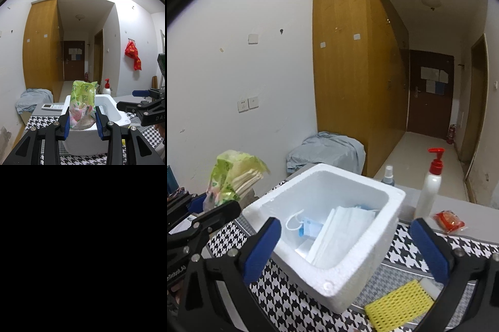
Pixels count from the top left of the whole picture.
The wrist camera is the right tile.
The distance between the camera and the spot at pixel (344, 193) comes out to 275 mm.
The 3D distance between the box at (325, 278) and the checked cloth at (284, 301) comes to 193 mm.
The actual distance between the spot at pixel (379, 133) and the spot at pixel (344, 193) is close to 1583 mm.
